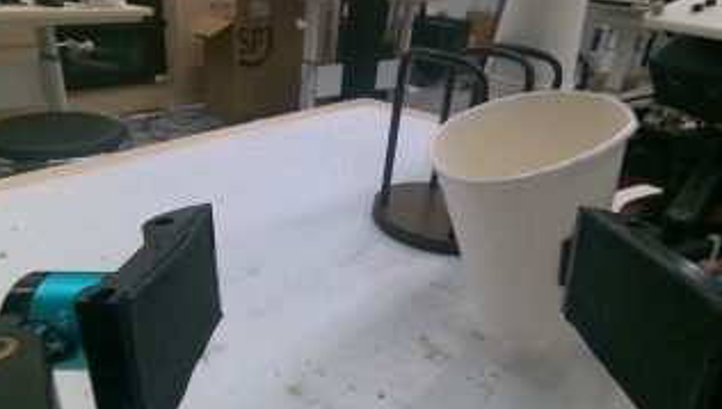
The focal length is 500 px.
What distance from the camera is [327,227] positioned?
370 mm

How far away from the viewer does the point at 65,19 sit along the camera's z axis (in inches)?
52.92

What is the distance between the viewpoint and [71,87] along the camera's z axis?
2.437 metres

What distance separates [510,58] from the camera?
1.208ft

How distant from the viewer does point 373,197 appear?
0.429 m

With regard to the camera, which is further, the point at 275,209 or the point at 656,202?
the point at 275,209

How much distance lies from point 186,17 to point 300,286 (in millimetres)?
2879

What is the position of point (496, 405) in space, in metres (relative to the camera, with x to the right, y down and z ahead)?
(0.063, 0.093, 0.226)

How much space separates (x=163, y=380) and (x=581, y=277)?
0.265ft

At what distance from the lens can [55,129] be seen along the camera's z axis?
1125 millimetres

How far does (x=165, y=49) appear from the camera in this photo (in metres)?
2.778

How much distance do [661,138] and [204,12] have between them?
301.0 cm

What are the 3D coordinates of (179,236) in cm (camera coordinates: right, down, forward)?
(-3.2, 0.6, 8.5)

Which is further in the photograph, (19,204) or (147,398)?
(19,204)

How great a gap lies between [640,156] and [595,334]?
18.9 cm

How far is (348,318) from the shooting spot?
0.895 ft

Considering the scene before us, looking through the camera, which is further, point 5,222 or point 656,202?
point 5,222

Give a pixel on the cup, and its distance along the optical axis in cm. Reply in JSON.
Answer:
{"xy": [531, 215], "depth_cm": 18.8}
